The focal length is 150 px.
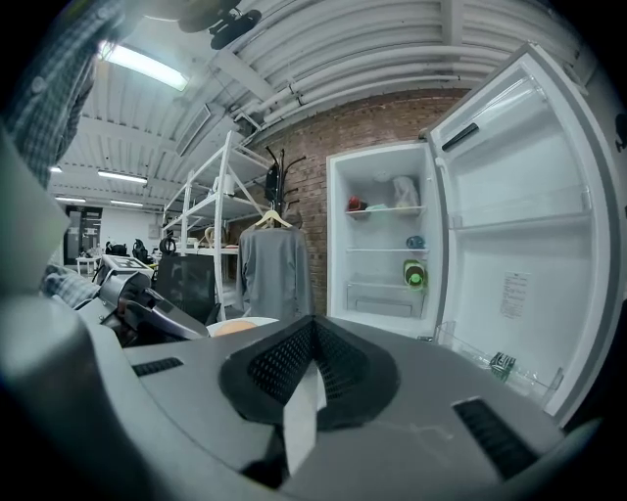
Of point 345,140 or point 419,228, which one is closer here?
point 419,228

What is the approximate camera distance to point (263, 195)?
63.91 inches

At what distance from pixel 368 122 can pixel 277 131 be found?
1.149 m

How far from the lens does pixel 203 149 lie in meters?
1.698

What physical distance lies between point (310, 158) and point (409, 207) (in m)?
1.122

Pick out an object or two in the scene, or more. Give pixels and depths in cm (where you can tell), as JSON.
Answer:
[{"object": "fridge", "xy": [382, 293], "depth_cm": 65.9}, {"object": "egg", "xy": [233, 328]}]

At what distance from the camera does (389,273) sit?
0.898m

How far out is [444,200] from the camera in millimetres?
372

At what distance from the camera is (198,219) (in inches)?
60.97

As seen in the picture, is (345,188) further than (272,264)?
No

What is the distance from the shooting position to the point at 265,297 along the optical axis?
2.876 ft

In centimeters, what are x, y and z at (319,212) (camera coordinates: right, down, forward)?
(4.7, -31.4, 130.0)

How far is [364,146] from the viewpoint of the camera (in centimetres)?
106.8

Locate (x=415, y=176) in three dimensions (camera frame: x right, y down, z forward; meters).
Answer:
(0.541, -0.382, 0.659)

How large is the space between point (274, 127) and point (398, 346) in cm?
228.4

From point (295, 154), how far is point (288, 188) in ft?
1.285

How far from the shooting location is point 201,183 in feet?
4.726

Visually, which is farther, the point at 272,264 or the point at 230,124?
the point at 230,124
